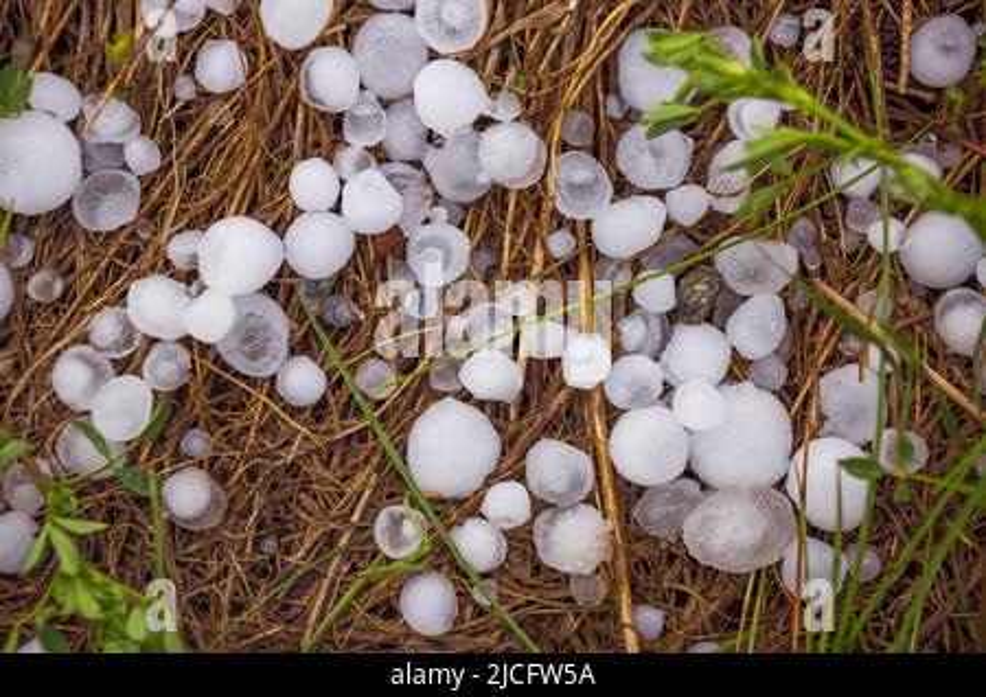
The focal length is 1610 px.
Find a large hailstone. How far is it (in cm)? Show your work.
Pixel: (746, 441)
Edges: (711, 485), (776, 397)
Apparent size = √((776 - 711)² + (485 - 397)²) = 109 px
True size ≈ 2.3 cm
Depth = focal length · true size / apparent size = 1610 · 2.3 / 109 = 34.0 cm
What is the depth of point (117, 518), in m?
0.346
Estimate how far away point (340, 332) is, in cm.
35.0
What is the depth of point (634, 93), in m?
0.342
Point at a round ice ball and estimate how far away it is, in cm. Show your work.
Pixel: (452, 448)
Edges: (443, 496), (461, 402)
Apparent size = √((461 - 443)² + (496 - 402)²) = 96 px
True size ≈ 2.0 cm
Depth = focal length · true size / apparent size = 1610 · 2.0 / 96 = 33.5 cm
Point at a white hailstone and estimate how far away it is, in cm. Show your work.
Pixel: (739, 529)
Edges: (682, 538), (794, 518)
Apparent size = √((794 - 682)² + (538 - 518)²) = 114 px
True size ≈ 2.4 cm
Depth = focal length · true size / apparent size = 1610 · 2.4 / 114 = 33.9 cm
